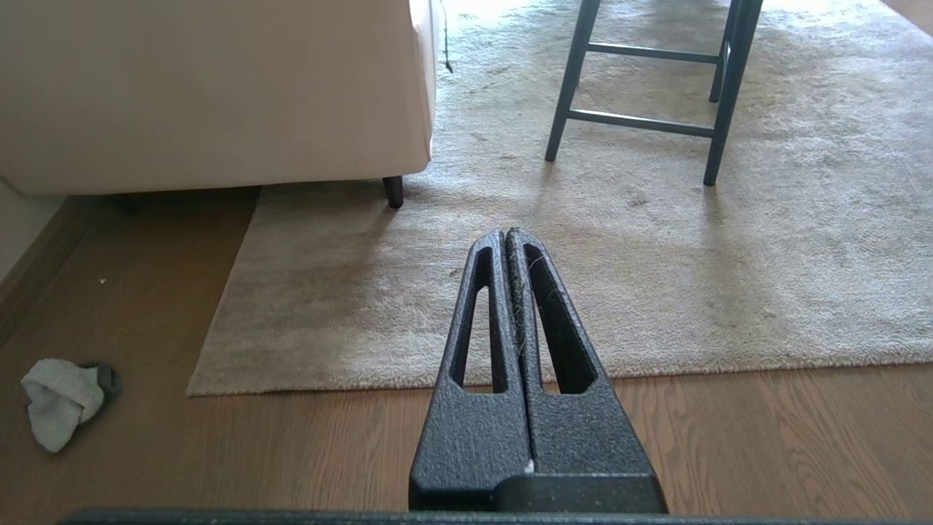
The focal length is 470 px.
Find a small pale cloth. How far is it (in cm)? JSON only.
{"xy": [60, 383], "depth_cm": 76.5}
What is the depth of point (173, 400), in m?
0.819
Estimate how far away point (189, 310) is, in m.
0.938
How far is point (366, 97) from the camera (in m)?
0.803
